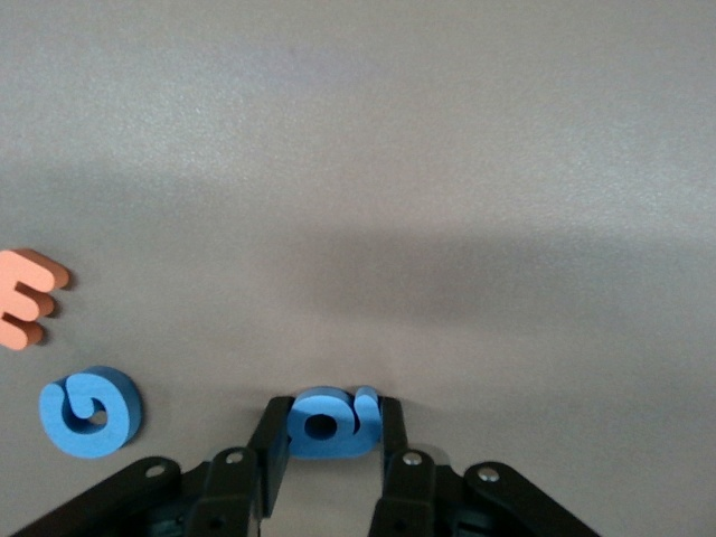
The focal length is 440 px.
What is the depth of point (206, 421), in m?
0.158
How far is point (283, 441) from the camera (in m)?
0.145
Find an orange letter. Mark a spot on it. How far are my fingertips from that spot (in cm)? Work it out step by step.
Where the fingertips would meet: pixel (334, 437), depth ≈ 16.4 cm
Orange letter: pixel (30, 274), depth ≈ 14.2 cm
Ahead = object depth - fingertip depth = 14.2 - 16.4 = -2.2 cm
Right of the fingertips ≈ -9.9 cm
Down from the fingertips ≈ -6.2 cm
Total distance = sqrt(ahead^2 + right^2 + down^2) = sqrt((-2.2)^2 + (-9.9)^2 + (-6.2)^2) = 11.9 cm
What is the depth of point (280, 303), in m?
0.151
